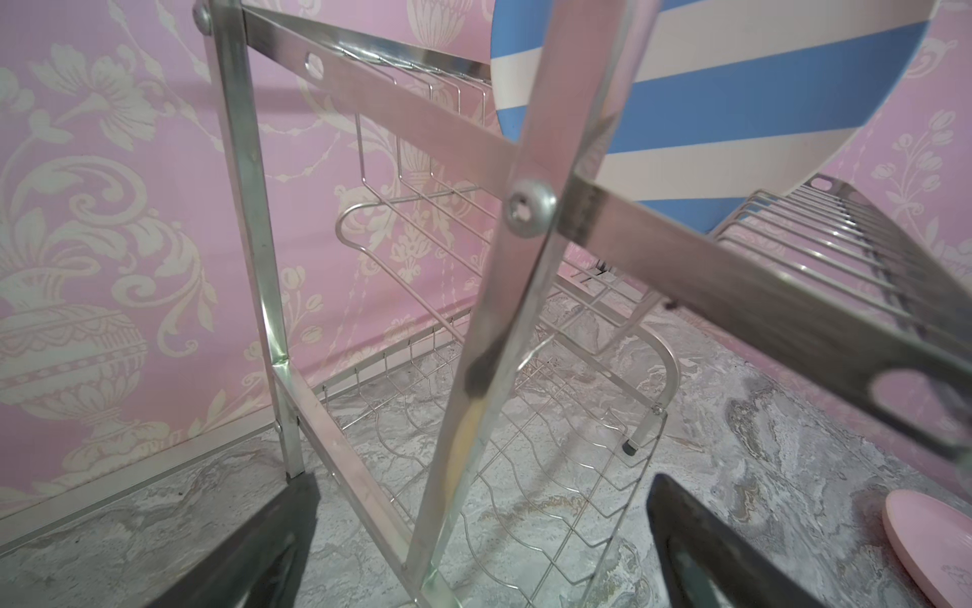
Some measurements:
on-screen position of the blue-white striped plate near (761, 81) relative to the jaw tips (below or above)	Above.
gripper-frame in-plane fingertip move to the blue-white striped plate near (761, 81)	Right by 0.14 metres, then up by 0.10 metres.
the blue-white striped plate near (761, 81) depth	0.17 metres.
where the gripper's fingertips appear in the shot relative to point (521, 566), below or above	Above.
